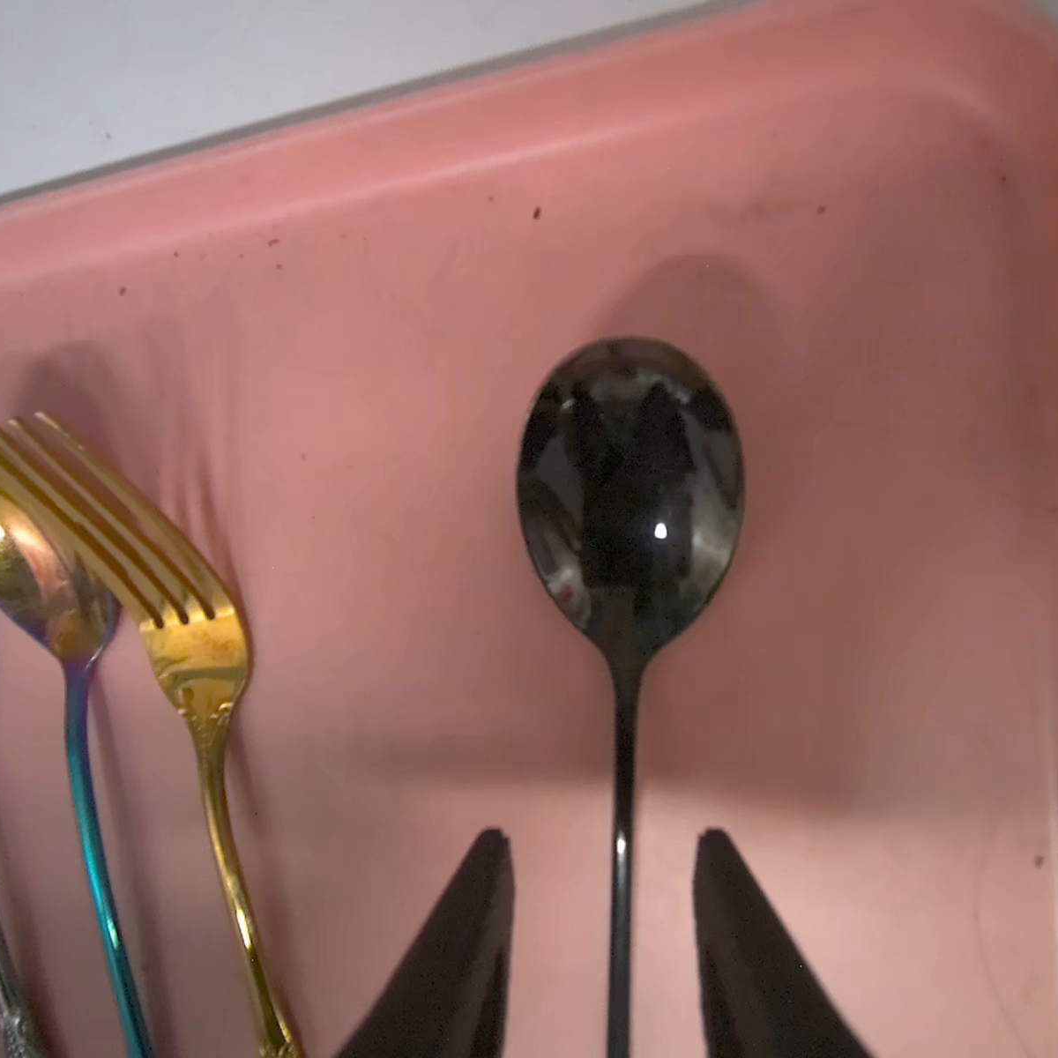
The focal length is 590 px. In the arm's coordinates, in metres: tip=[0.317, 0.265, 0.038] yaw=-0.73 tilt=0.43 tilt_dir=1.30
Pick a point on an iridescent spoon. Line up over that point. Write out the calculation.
Iridescent spoon: pixel (7, 552)
Where the gripper would land: (628, 784)
Error right in the picture ≈ -0.133 m
Error up in the picture ≈ 0.042 m
Picture right, in the arm's axes = (cos(yaw), sin(yaw)) = (cos(-0.73), sin(-0.73)) = (0.745, -0.667)
Picture up, in the arm's axes = (-sin(yaw), cos(yaw)) = (0.667, 0.745)
Move = error right · picture right + error up · picture up = -0.133 · (0.745, -0.667) + 0.042 · (0.667, 0.745) = (-0.071, 0.120) m
Goal = tip + move = (0.317, 0.265) + (-0.071, 0.120) = (0.246, 0.385) m
Length of the move = √((-0.071)² + 0.120²) = 0.139 m
Lined up before the move (within 0.02 m)? 0.139 ≥ 0.02, so no
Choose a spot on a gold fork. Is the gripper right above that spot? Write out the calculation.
Gold fork: pixel (191, 621)
Where the gripper would land: (628, 784)
Error right in the picture ≈ -0.097 m
Error up in the picture ≈ 0.027 m
Picture right, in the arm's axes = (cos(yaw), sin(yaw)) = (cos(-0.73), sin(-0.73)) = (0.745, -0.667)
Picture up, in the arm's axes = (-sin(yaw), cos(yaw)) = (0.667, 0.745)
Move = error right · picture right + error up · picture up = -0.097 · (0.745, -0.667) + 0.027 · (0.667, 0.745) = (-0.054, 0.085) m
Goal = tip + move = (0.317, 0.265) + (-0.054, 0.085) = (0.263, 0.350) m
Length of the move = √((-0.054)² + 0.085²) = 0.101 m
Lined up (within 0.02 m)? 0.101 ≥ 0.02, so no
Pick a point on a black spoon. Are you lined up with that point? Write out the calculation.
Black spoon: pixel (631, 487)
Where the gripper would land: (628, 784)
Error right in the picture ≈ 0.003 m
Error up in the picture ≈ 0.056 m
Picture right, in the arm's axes = (cos(yaw), sin(yaw)) = (cos(-0.73), sin(-0.73)) = (0.745, -0.667)
Picture up, in the arm's axes = (-sin(yaw), cos(yaw)) = (0.667, 0.745)
Move = error right · picture right + error up · picture up = 0.003 · (0.745, -0.667) + 0.056 · (0.667, 0.745) = (0.040, 0.040) m
Goal = tip + move = (0.317, 0.265) + (0.040, 0.040) = (0.357, 0.305) m
Length of the move = √(0.040² + 0.040²) = 0.057 m
Lined up (within 0.02 m)? 0.057 ≥ 0.02, so no
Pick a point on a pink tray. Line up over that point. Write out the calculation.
Pink tray: pixel (941, 182)
Where the gripper would land: (628, 784)
Error right in the picture ≈ 0.052 m
Error up in the picture ≈ 0.104 m
Picture right, in the arm's axes = (cos(yaw), sin(yaw)) = (cos(-0.73), sin(-0.73)) = (0.745, -0.667)
Picture up, in the arm's axes = (-sin(yaw), cos(yaw)) = (0.667, 0.745)
Move = error right · picture right + error up · picture up = 0.052 · (0.745, -0.667) + 0.104 · (0.667, 0.745) = (0.108, 0.043) m
Goal = tip + move = (0.317, 0.265) + (0.108, 0.043) = (0.425, 0.308) m
Length of the move = √(0.108² + 0.043²) = 0.116 m
Lined up before the move (within 0.02 m)? 0.116 ≥ 0.02, so no
